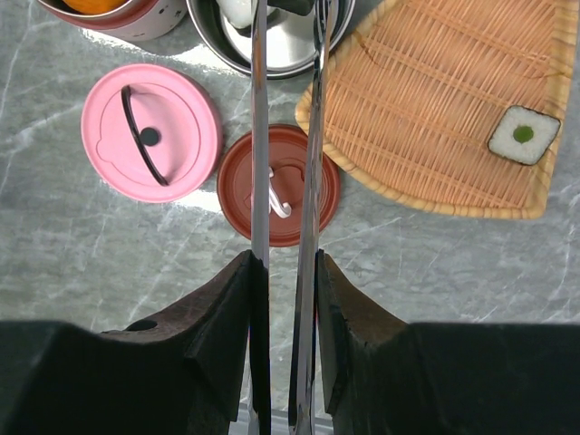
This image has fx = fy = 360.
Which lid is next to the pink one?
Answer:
the brown-red lid
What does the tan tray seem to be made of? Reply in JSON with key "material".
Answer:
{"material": "wicker"}
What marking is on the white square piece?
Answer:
It has a green round spot in the middle.
Find out if the brown-red lid at (231, 186) is farther than 75 cm from the camera
Write 1 for yes and 0 for no.
Answer:
0
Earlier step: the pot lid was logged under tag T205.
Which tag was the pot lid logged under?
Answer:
The pot lid was logged under tag T205.
